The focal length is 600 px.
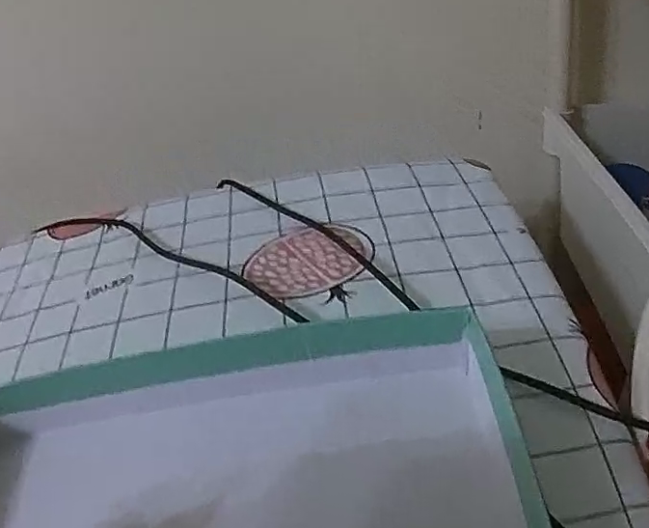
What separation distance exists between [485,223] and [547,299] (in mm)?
74

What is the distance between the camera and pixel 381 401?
0.738ft

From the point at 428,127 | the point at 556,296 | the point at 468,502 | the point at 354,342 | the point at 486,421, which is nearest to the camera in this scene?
the point at 468,502

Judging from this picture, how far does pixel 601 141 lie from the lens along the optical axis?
45.3 cm

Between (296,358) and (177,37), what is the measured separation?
11.54 inches

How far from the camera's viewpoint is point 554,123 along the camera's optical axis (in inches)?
16.79

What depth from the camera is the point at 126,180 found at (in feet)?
1.54

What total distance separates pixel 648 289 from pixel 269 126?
294mm

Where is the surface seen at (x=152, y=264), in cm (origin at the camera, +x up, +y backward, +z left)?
(0.3, -34.5, 10.1)

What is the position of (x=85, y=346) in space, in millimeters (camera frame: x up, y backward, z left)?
(-38, -293, 125)

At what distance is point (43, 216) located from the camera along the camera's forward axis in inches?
18.71

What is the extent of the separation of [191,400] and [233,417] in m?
0.02

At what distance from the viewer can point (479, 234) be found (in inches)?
12.84

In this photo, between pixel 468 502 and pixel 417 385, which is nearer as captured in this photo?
pixel 468 502

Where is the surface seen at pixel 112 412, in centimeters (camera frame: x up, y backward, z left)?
(-6.0, -23.7, 9.1)

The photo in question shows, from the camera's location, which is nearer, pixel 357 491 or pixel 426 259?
pixel 357 491

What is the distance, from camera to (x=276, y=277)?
0.31 m

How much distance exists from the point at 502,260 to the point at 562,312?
4.9 centimetres

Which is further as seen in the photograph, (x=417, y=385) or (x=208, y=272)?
(x=208, y=272)

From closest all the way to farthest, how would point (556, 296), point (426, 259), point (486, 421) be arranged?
point (486, 421) < point (556, 296) < point (426, 259)

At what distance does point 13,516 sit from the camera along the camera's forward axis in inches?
8.05

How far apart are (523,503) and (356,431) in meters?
0.07

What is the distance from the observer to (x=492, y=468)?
193mm
